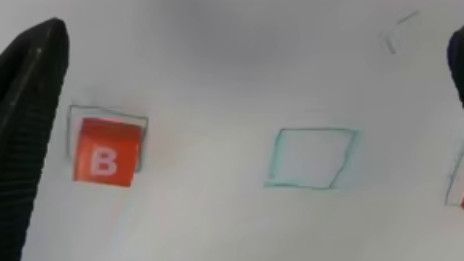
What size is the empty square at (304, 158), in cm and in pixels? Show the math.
True size: about 4.3 cm
Edge pixels: (272, 158), (348, 158)
Size in the image = 348 - 272 = 76 px
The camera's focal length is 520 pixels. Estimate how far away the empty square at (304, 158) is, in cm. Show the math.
Depth = focal length * true size / size in the image = 520 * 4.3 / 76 = 29.4 cm
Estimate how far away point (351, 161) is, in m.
0.286
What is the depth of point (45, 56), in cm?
11.0
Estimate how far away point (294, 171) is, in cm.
28.6
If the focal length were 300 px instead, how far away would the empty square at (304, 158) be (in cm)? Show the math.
Depth = focal length * true size / size in the image = 300 * 4.3 / 76 = 17.0 cm
